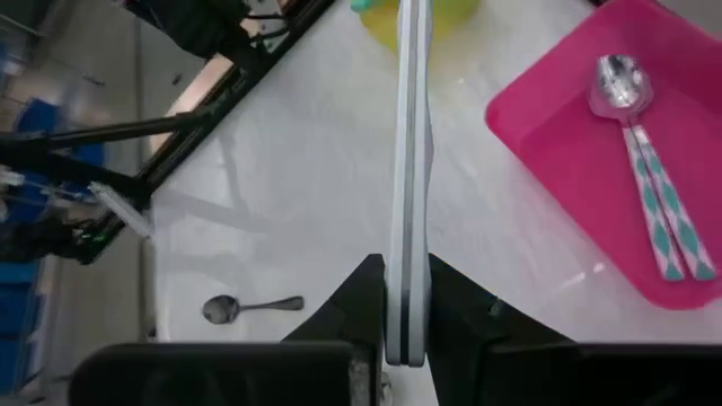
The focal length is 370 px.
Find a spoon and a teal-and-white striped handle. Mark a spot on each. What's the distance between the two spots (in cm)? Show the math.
Spoon: pixel (621, 95), depth ≈ 27.4 cm
Teal-and-white striped handle: pixel (703, 270), depth ≈ 23.0 cm
Offset across the image ≈ 12.7 cm
Depth offset = 27.4 - 23.0 = 4.4 cm
Straight-line distance = sqrt(offset across the image^2 + depth offset^2) = sqrt(12.7^2 + 4.4^2) = 13.4 cm
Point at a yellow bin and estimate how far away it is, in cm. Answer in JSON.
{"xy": [452, 20], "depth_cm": 40.1}
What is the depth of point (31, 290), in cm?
291.4
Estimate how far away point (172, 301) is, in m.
0.596
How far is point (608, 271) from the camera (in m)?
0.269
